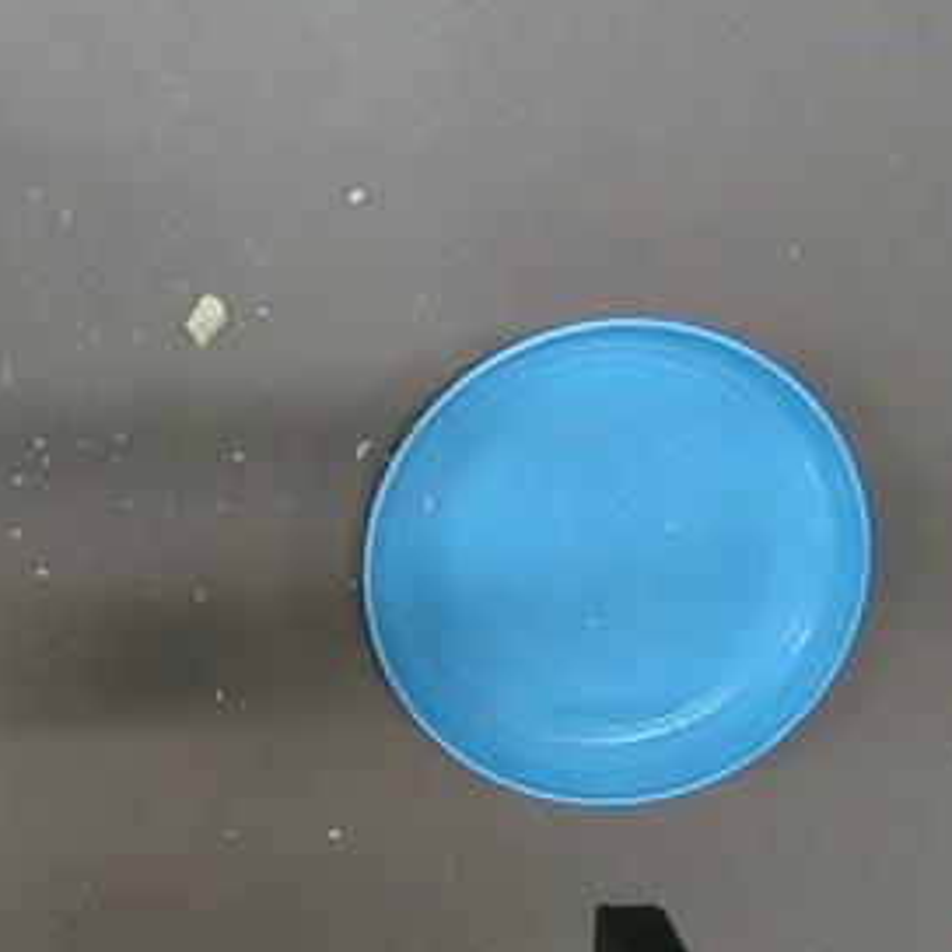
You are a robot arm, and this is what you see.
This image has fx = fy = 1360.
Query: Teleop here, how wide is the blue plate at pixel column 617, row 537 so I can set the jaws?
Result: 19.9 centimetres
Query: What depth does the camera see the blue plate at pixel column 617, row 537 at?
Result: 54.7 centimetres
